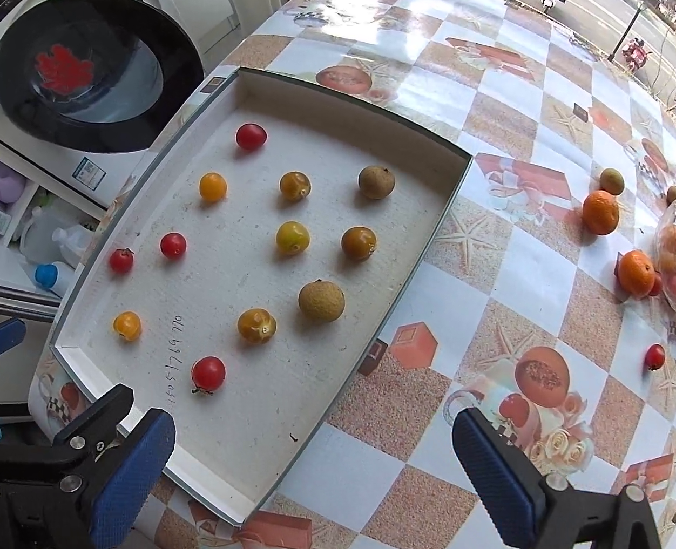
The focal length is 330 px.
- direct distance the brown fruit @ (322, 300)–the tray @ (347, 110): 15.2 centimeters.
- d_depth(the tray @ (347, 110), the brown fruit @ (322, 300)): 4.3 centimeters.
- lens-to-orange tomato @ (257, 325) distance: 19.7 centimeters.
